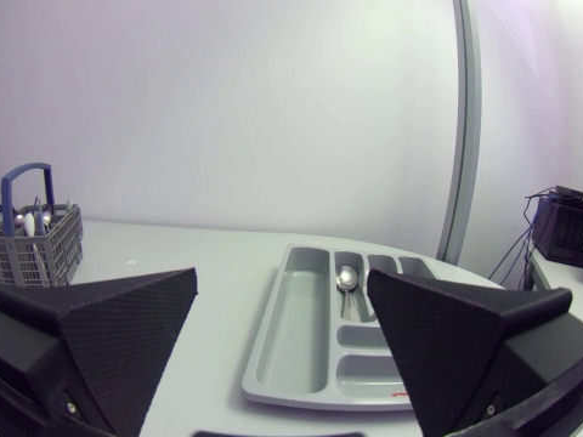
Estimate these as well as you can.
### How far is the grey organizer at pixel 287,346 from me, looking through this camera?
About 336 millimetres.

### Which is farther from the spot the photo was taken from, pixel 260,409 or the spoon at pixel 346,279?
The spoon at pixel 346,279.

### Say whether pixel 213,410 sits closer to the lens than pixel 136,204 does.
Yes.

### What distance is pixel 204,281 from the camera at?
About 488 millimetres.

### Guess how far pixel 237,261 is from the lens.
About 589 millimetres.

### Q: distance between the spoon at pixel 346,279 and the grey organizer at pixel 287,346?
About 203 millimetres.

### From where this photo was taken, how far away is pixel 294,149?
About 783 millimetres.

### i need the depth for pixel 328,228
About 857 millimetres.

